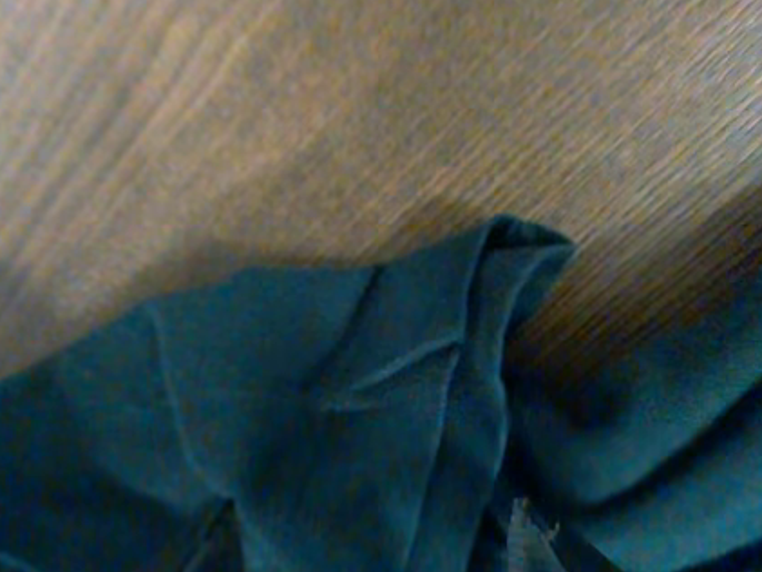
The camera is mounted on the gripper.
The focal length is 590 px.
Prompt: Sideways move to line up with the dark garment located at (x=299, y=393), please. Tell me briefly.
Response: Looks like 0.6 in to the left.

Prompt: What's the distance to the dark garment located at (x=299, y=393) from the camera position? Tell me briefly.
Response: I'd estimate 4.6 in.

